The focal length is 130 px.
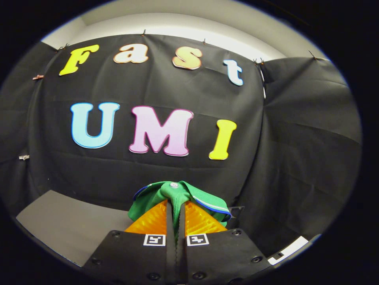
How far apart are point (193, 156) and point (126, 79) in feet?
2.224

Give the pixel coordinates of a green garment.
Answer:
[174, 194]

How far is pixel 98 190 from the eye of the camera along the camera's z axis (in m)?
0.638

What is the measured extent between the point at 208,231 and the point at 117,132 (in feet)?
2.349

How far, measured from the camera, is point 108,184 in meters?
0.657

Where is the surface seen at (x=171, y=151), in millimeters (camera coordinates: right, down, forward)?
(-102, 62, 749)

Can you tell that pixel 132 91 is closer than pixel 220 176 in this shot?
Yes

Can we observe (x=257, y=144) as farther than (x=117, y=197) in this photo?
Yes

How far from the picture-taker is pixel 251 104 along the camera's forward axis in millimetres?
877

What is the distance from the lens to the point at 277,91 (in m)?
0.801

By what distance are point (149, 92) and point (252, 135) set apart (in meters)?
0.787

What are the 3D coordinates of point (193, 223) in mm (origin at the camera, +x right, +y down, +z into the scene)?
(6, 72, 83)

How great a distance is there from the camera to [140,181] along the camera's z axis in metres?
0.718

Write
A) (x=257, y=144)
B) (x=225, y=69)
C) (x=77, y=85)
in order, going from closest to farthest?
(x=77, y=85), (x=225, y=69), (x=257, y=144)

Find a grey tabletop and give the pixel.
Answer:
[71, 225]

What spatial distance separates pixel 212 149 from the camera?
818mm

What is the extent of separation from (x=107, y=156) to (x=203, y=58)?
3.170ft

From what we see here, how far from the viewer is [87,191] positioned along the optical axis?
610 millimetres

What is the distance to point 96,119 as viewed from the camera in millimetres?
584
